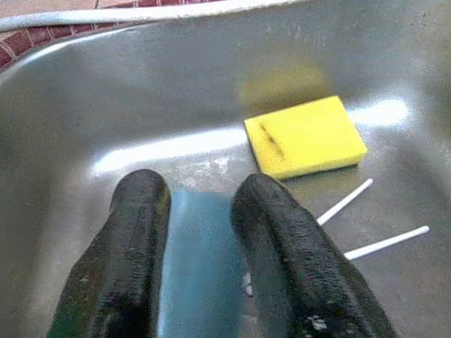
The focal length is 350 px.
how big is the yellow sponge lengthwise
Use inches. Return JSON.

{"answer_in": 3.7}

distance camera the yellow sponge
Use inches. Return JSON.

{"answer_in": 12.8}

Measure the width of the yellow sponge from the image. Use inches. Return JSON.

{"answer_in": 2.7}

